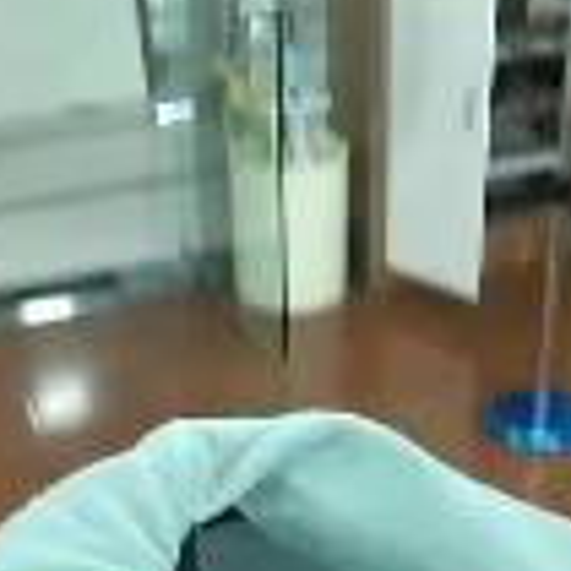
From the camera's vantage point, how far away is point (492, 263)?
11.144ft

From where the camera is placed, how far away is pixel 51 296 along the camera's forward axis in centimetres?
327.0

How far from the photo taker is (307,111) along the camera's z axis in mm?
3150

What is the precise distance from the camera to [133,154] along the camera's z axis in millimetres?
3229

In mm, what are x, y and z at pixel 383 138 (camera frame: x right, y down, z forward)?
(234, -354, 3196)

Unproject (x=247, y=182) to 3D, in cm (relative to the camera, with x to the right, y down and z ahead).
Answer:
(-9.2, -24.7, 313.4)

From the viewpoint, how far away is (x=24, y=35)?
304.1 centimetres

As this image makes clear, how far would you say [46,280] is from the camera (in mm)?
3263

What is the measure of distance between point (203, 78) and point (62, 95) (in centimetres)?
35.5

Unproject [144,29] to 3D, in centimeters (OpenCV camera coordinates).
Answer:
(-33.9, -61.3, 313.6)

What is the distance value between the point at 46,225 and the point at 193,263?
0.41 metres

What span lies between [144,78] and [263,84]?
308 millimetres

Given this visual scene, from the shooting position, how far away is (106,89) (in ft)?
10.34

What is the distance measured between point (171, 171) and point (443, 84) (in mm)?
716

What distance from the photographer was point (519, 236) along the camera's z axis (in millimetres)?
3395

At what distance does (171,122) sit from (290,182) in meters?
0.38

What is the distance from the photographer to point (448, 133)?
119.40 inches

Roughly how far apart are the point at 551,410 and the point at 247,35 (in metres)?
1.12
